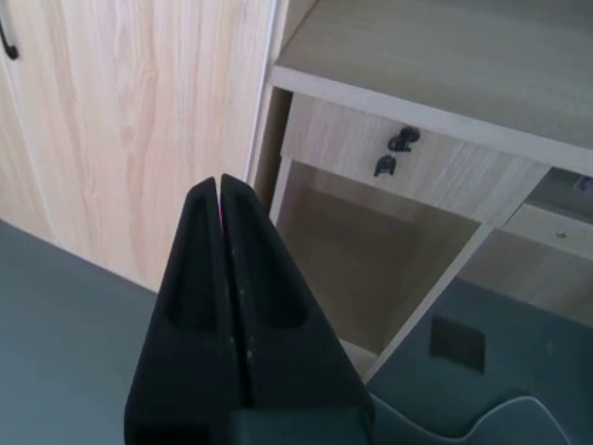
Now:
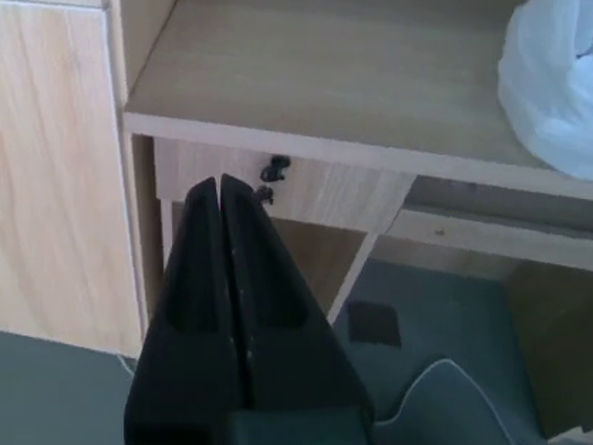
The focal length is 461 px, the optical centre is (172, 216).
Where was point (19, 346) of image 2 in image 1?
[110, 283]
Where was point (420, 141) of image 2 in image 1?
[561, 133]
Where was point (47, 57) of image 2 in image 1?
[220, 4]
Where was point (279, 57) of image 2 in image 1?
[424, 41]
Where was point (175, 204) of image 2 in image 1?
[295, 163]
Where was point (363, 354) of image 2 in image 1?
[440, 369]
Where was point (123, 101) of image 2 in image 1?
[274, 55]
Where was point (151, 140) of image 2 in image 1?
[290, 95]
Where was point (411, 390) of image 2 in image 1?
[486, 416]
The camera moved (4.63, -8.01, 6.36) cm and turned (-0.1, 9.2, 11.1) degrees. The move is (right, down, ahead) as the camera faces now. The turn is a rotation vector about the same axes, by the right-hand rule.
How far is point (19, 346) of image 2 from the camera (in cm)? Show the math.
Same point in image 1: (110, 283)
Lens distortion: small
Without the rotation = (110, 283) rotated by (0.1, -9.2, -11.1) degrees = (48, 303)
Shift in y = 303 - 346 = -43 px
Pixels from centre = 303 - 216 = 87 px
Depth = (focal length * move down - pixels from centre * move ahead) / shift = (461 * (-8.01) - 87 * 6.36) / (-43) = (-3692.61 - 553.32) / (-43) = -4245.93 / (-43) = 98.7 cm
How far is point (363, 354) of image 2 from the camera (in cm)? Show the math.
Same point in image 1: (440, 369)
Lens distortion: small
Without the rotation = (440, 369) rotated by (0.1, -9.2, -11.1) degrees = (371, 313)
Shift in y = 313 - 354 = -41 px
Pixels from centre = 313 - 216 = 97 px
Depth = (focal length * move down - pixels from centre * move ahead) / shift = (461 * (-8.01) - 97 * 6.36) / (-41) = (-3692.61 - 616.92) / (-41) = -4309.53 / (-41) = 105.1 cm
